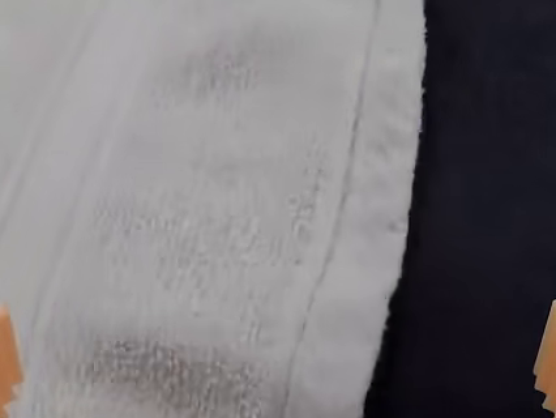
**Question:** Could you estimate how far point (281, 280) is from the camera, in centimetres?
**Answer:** 13.9 centimetres.

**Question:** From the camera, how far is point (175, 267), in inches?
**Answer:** 5.7 inches.

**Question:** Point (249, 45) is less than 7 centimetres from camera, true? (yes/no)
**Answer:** No.

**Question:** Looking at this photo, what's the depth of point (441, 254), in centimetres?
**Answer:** 13.9 centimetres.

